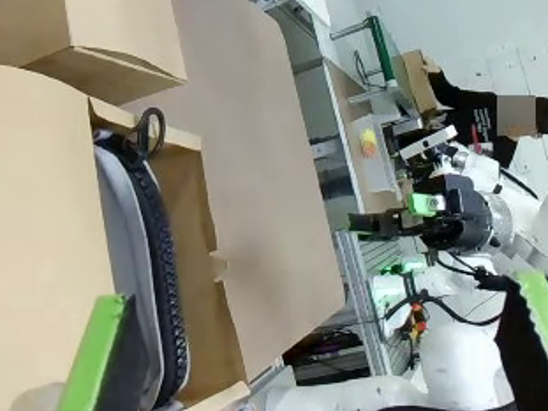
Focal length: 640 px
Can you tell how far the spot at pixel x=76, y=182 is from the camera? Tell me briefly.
Roughly 0.40 m.
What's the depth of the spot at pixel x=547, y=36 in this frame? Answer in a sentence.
The depth is 3.45 m.
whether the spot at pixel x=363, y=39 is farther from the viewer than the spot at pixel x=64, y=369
yes
